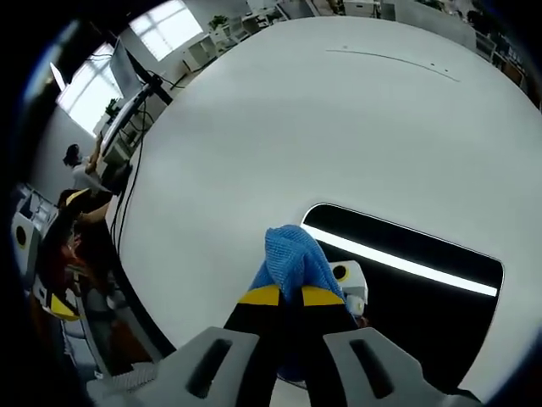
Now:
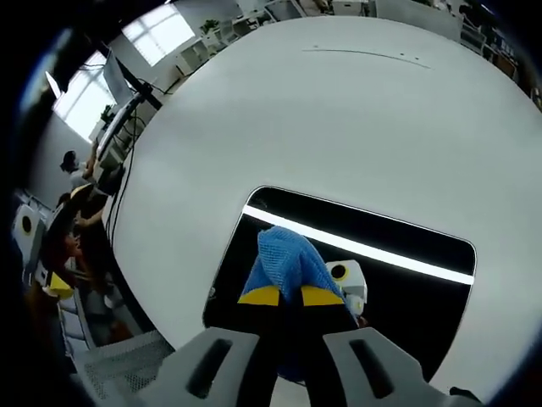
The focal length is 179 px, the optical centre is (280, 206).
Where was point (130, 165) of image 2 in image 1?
[138, 164]
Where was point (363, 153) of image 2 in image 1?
[411, 172]
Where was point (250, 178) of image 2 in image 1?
[293, 191]
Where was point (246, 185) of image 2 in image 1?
[289, 199]
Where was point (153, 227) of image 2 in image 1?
[167, 240]
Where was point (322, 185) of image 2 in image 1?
[375, 204]
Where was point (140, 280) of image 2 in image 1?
[152, 297]
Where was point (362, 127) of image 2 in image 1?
[406, 143]
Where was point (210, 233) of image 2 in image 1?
[245, 254]
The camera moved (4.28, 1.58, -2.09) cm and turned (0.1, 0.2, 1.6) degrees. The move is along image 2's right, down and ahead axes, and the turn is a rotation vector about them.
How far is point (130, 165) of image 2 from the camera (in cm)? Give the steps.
In image 1: (138, 164)
Lens distortion: too large to triangulate
Depth ≈ 41.5 cm
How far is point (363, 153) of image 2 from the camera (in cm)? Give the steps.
In image 1: (411, 172)
Lens distortion: too large to triangulate
Depth ≈ 15.8 cm
